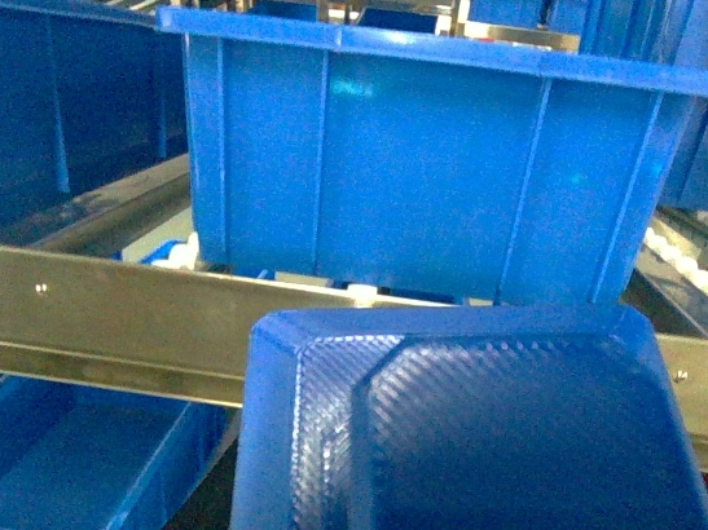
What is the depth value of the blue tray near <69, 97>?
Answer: 42.4 cm
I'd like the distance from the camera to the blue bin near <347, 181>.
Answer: 35.0 cm
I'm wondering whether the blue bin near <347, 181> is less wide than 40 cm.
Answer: Yes
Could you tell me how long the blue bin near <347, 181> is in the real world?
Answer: 30.6 cm
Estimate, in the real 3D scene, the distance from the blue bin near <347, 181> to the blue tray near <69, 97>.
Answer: 25.7 cm
